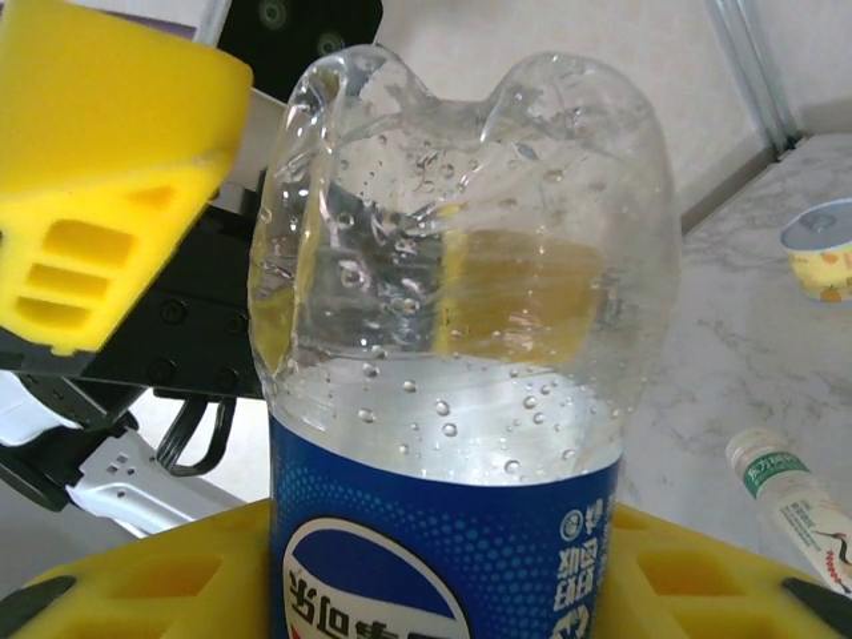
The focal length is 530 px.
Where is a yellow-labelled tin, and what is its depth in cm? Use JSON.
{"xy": [818, 238], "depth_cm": 45.6}
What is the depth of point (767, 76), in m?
0.709
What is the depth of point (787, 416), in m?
0.418
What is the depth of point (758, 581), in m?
0.063
